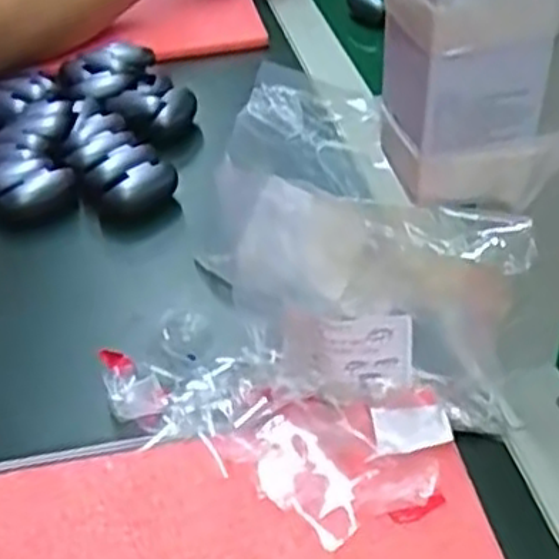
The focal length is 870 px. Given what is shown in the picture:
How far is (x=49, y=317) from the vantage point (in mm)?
555

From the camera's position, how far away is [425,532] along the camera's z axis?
39.0 cm

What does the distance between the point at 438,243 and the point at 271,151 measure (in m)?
0.171

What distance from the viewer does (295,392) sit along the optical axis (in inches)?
17.43

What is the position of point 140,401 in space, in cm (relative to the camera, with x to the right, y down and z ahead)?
(-7.3, 6.4, 45.8)

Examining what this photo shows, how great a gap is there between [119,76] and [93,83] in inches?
0.92

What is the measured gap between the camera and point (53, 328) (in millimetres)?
545

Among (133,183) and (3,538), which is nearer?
(3,538)

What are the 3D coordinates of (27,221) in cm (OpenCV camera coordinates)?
(-17.2, -3.9, 58.5)

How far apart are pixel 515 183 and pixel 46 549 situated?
0.262 metres

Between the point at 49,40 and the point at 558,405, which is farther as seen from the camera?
the point at 49,40

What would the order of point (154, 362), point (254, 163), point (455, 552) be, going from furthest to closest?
1. point (254, 163)
2. point (154, 362)
3. point (455, 552)

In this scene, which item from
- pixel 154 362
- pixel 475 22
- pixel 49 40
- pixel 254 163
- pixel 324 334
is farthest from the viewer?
pixel 49 40

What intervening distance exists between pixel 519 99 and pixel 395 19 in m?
0.061

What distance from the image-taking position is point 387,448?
417 millimetres

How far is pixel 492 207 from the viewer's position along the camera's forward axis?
1.281 ft

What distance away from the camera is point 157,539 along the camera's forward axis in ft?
1.297

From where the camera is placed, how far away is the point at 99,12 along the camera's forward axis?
0.769 metres

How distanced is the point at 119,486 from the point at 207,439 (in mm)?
48

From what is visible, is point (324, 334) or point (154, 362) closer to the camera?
point (324, 334)

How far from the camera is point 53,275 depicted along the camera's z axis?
0.569 metres

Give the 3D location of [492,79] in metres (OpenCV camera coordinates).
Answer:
(0.085, -0.080, 0.350)

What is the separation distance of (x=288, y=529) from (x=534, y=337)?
6.40 inches
